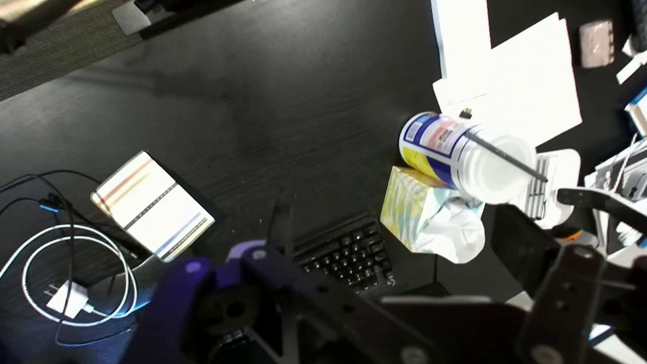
<question>How far is pixel (278, 129) away from the box at (404, 207) in cm? Return JSON.</question>
<answer>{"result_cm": 24.9}</answer>
<question>Is the notebook at (151, 205) in front of pixel (238, 286), as seen from the camera? Return JSON.</question>
<answer>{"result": false}</answer>
<question>Judge whether the box at (404, 207) lies more than 40 centimetres away from the camera. Return JSON.</question>
<answer>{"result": true}</answer>
<question>What is the depth value of pixel (345, 337) in cm? Return JSON.</question>
<answer>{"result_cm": 7.7}</answer>
